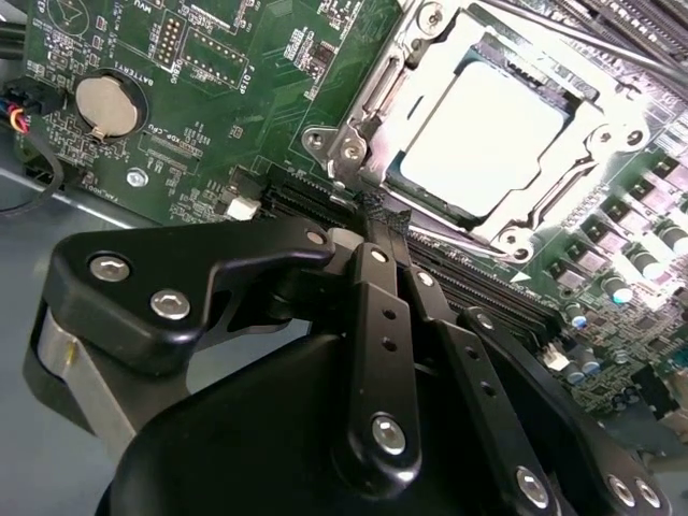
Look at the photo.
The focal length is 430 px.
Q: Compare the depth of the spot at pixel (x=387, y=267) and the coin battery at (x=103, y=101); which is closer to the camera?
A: spot at pixel (x=387, y=267)
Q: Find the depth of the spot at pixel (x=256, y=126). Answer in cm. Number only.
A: 14.8
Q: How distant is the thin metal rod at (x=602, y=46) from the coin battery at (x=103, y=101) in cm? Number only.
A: 15.8
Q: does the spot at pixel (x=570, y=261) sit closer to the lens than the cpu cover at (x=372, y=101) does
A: no
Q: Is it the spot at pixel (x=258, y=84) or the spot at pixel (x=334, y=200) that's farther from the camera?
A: spot at pixel (x=334, y=200)
